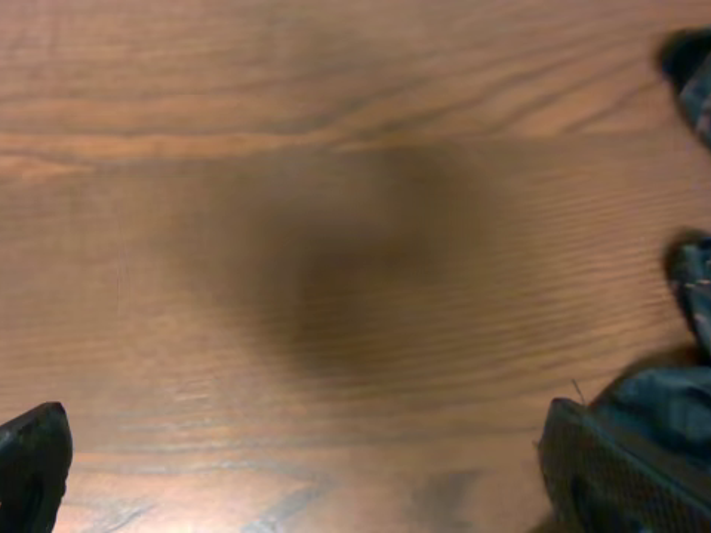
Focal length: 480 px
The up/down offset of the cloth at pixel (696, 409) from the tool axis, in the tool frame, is 96 millimetres down.
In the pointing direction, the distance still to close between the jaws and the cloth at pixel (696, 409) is 118 millimetres.
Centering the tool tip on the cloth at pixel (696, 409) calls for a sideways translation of 199 millimetres to the right.
